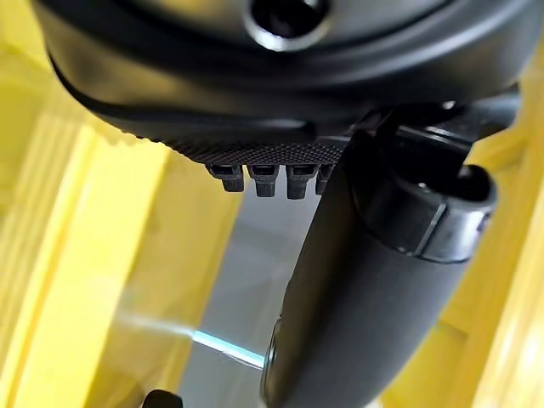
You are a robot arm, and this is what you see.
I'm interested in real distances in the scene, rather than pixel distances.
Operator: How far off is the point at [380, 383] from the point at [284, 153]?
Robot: Close to 8.0 cm.
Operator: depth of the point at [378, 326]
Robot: 6.8 cm or so.
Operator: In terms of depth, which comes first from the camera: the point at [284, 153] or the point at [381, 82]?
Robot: It's the point at [381, 82].
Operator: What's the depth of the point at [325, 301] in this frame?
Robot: It's roughly 7.1 cm from the lens.
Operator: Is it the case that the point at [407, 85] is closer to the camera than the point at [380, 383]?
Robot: Yes.
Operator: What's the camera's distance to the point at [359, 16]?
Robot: Its depth is about 3.9 cm.
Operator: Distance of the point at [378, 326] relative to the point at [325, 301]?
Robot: Roughly 1.5 cm in a straight line.
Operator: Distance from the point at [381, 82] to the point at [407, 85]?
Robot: It comes to 0.5 cm.
